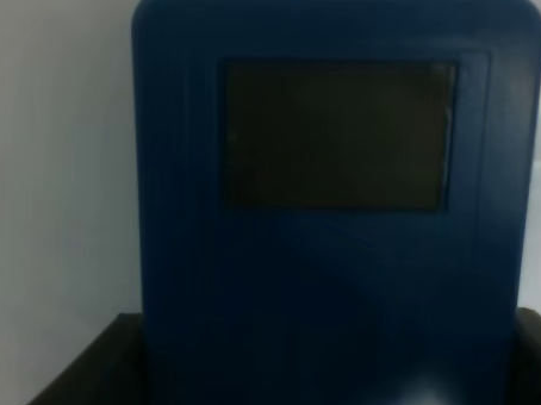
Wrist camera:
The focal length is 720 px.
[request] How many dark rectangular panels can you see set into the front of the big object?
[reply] There is one.
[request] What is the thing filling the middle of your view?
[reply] It is a smooth, rounded-corner object with a dark rectangular panel, though I can't tell exactly what it is.
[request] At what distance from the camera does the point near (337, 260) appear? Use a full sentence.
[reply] The range from the camera to the point near (337, 260) is 4.1 in.
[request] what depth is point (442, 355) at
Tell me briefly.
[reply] The camera is separated from point (442, 355) by 4.2 in.
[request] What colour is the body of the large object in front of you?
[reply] It is dark blue.
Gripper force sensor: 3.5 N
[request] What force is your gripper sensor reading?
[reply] 3.5 N
